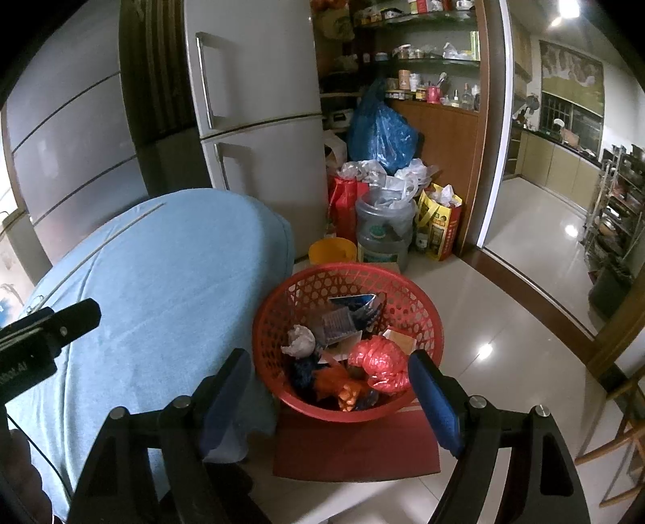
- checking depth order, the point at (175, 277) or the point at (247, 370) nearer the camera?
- The point at (247, 370).
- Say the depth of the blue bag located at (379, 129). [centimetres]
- 116 cm.
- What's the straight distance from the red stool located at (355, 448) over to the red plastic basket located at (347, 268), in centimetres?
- 29 cm.
